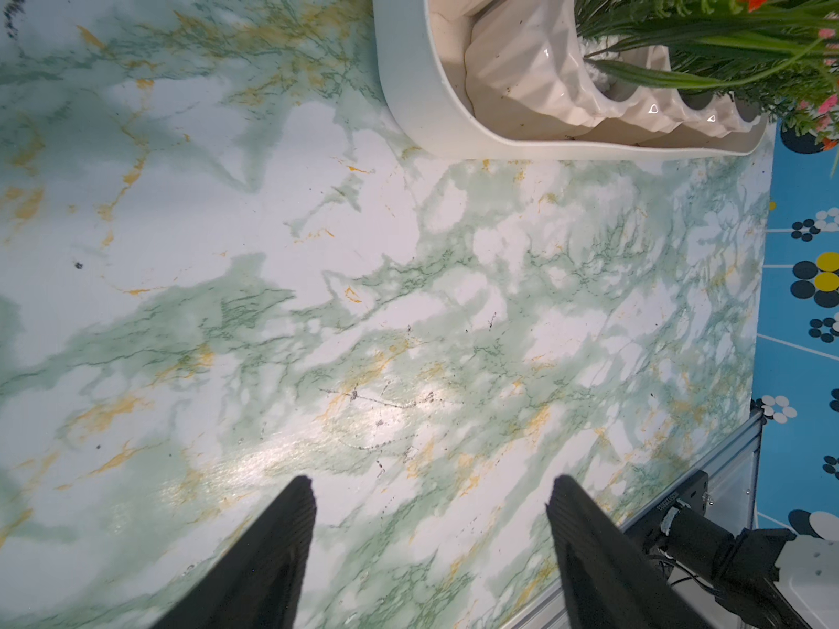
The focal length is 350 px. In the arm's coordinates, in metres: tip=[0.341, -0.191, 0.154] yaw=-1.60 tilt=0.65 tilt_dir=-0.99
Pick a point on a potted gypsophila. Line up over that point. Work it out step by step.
Potted gypsophila: pixel (784, 55)
Spot straight below the gripper: (303, 362)
Gap right in the image ≈ 0.216 m
Gap up in the image ≈ 0.155 m
Image right, in the arm's axes = (cos(yaw), sin(yaw)) = (cos(-1.60), sin(-1.60)) = (-0.029, -1.000)
Image up, in the arm's axes = (-sin(yaw), cos(yaw)) = (1.000, -0.029)
Move = gap right * image right + gap up * image up = 0.216 * (-0.029, -1.000) + 0.155 * (1.000, -0.029) = (0.149, -0.220) m
New position = tip + move = (0.341, -0.191) + (0.149, -0.220) = (0.490, -0.411) m
Distance to move = sqrt(0.149^2 + (-0.220)^2) = 0.266 m
Lined up before moving (within 0.02 m)? 0.266 >= 0.02, so no
